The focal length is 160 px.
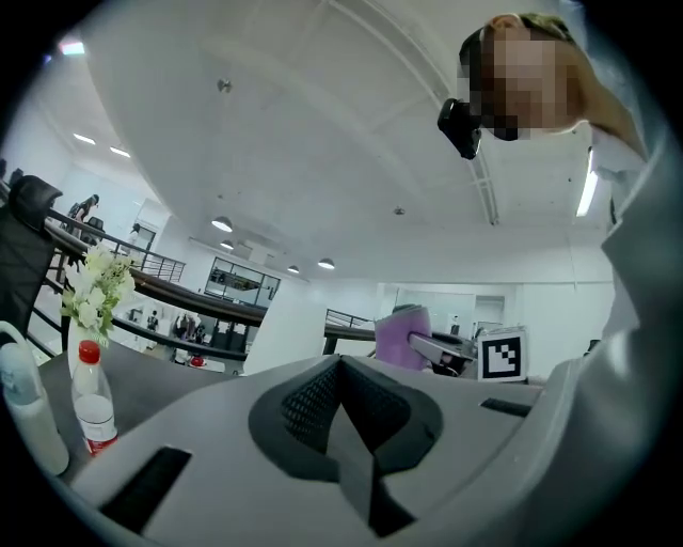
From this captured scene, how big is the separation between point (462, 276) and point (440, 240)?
101.1 centimetres

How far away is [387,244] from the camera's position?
15.025 feet

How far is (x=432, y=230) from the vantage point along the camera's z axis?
3618 mm

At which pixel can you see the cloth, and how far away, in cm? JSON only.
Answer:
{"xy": [400, 333], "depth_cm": 28.8}

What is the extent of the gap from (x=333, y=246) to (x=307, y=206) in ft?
6.480

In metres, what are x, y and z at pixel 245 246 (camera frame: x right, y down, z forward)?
(-3.776, -1.049, 5.809)

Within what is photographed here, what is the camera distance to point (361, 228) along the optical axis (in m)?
4.553

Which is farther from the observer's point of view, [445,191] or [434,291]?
[434,291]

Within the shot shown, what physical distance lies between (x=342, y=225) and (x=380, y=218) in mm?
1185

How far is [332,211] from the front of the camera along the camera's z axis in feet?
13.268

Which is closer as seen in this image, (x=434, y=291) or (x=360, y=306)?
(x=434, y=291)

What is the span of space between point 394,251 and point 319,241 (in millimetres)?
2652

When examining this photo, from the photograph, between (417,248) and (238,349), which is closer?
(417,248)

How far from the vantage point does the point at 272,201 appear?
3.926 metres

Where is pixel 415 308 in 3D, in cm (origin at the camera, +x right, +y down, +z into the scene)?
(14.2, 6.8, 28.6)

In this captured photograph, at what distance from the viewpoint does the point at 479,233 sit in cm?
272.3

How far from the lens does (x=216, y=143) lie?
2192 mm

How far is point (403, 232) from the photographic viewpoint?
423.2 cm
